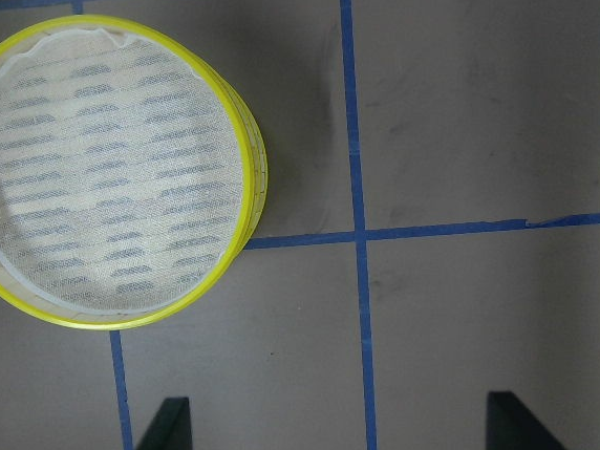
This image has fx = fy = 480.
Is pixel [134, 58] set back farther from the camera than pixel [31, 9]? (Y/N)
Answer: N
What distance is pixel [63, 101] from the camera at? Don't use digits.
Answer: three hundred fifty-six millimetres
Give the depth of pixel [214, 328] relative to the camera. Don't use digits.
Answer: four hundred seventy-one millimetres
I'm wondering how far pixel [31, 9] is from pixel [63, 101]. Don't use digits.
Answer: one hundred forty-nine millimetres
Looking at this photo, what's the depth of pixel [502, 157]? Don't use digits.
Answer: four hundred forty-two millimetres
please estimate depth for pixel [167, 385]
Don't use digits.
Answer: four hundred eighty millimetres
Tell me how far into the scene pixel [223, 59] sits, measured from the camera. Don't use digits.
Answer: four hundred thirty-eight millimetres
